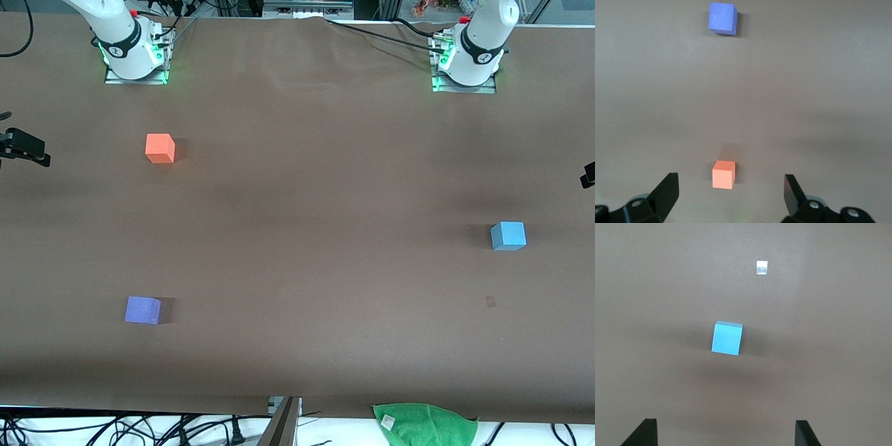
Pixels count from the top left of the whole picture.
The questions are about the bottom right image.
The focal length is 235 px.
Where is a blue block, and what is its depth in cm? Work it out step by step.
Pixel: (727, 338)
Opposite edges: (724, 353), (729, 322)
Span in the image = sqrt((729 - 724)**2 + (353 - 322)**2) = 31 px
Actual span ~ 6.9 cm
Distance = focal length * actual span / span in the image = 235 * 6.9 / 31 = 52.3 cm
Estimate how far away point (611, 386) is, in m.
0.60
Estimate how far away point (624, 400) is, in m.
0.60
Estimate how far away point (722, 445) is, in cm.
63.4
